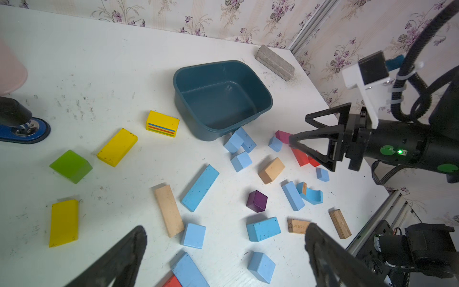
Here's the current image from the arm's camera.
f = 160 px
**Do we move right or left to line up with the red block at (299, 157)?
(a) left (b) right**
b

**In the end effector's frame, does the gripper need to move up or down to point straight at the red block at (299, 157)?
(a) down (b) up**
a

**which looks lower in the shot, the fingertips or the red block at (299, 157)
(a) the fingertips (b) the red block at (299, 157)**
a

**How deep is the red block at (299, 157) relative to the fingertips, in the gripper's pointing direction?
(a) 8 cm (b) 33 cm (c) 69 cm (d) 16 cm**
b

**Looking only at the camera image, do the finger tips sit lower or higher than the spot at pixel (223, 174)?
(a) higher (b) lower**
b

